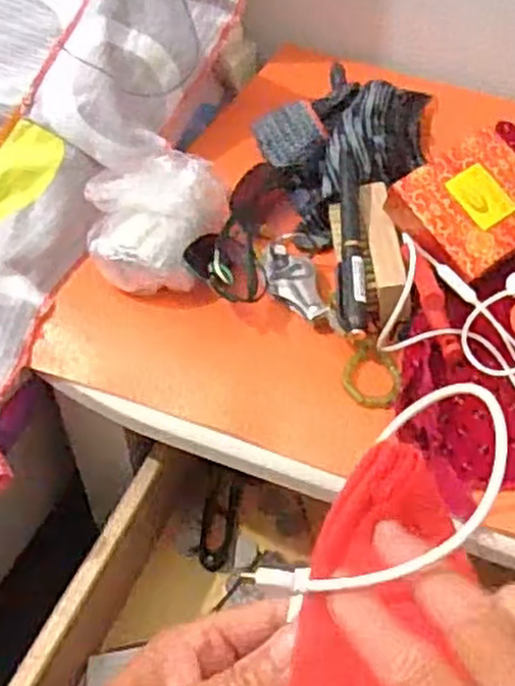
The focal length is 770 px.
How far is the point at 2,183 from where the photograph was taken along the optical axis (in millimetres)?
486

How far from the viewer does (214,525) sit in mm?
542

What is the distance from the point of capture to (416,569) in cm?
27.6

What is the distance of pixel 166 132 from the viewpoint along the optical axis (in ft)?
1.771

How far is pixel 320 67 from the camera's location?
2.066 ft

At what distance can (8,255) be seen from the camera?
0.474 meters

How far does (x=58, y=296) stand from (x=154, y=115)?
14.9 cm

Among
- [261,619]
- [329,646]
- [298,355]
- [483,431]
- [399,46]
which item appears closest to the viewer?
[329,646]

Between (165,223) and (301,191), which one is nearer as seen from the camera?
(165,223)

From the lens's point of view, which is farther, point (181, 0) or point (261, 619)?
point (181, 0)

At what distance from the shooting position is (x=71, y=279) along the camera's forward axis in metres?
0.479

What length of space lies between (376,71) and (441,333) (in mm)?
292

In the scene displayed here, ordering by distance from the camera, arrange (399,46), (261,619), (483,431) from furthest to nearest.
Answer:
(399,46) → (483,431) → (261,619)

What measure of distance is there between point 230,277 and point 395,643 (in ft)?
0.751

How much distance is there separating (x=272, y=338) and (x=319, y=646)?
219mm

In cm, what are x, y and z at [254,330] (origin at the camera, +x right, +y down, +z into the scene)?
(-0.1, -0.8, 45.9)

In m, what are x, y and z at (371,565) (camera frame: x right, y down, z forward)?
(0.042, 0.081, 0.285)

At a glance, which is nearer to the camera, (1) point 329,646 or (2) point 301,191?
(1) point 329,646

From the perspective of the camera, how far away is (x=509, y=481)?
1.273 feet

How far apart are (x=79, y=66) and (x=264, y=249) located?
0.168 meters

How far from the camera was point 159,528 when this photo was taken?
0.536 meters

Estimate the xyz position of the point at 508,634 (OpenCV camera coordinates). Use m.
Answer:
(0.084, 0.097, 0.256)

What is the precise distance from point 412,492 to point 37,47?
1.254 feet
